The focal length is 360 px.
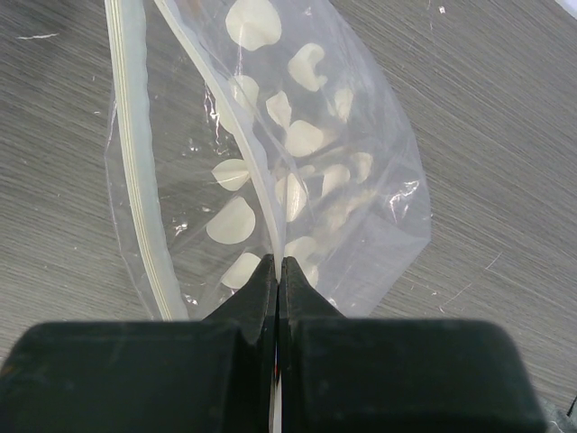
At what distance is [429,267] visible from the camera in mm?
335

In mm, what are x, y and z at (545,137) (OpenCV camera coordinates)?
(294, -93, 393)

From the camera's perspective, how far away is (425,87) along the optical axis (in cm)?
34.2

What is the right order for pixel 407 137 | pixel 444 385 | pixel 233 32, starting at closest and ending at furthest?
1. pixel 444 385
2. pixel 233 32
3. pixel 407 137

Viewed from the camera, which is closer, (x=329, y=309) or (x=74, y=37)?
(x=329, y=309)

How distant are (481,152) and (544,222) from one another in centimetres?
11.4

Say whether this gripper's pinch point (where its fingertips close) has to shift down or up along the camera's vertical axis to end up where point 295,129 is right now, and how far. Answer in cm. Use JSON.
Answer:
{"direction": "up", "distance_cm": 9.0}

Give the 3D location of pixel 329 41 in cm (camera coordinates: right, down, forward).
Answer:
(4.0, -15.6, 30.7)

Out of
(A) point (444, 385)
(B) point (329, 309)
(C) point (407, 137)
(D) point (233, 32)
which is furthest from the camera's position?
(C) point (407, 137)

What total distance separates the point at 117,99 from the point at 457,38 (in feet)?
1.08

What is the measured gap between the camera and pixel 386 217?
305mm

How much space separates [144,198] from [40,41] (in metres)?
0.13

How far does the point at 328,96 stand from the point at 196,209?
0.479 ft

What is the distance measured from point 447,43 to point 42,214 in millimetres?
389

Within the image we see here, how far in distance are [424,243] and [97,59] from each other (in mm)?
309

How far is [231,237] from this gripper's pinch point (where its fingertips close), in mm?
108

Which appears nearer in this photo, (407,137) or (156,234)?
(156,234)

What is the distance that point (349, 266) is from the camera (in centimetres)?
29.1

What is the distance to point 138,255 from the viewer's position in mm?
251

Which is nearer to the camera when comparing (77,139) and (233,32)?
(77,139)

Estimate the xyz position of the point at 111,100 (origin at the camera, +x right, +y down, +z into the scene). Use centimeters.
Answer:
(-12.3, -8.6, 25.2)

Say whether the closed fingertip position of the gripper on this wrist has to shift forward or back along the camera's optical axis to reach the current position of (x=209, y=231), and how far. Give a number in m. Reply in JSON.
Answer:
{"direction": "forward", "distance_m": 0.102}

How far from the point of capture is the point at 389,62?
13.01 inches

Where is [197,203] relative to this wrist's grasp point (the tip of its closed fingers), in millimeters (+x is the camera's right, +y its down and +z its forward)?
(-59, -30, 102)

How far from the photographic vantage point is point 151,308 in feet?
0.83

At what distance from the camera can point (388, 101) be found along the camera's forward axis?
1.062 feet

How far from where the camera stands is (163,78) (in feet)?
0.83
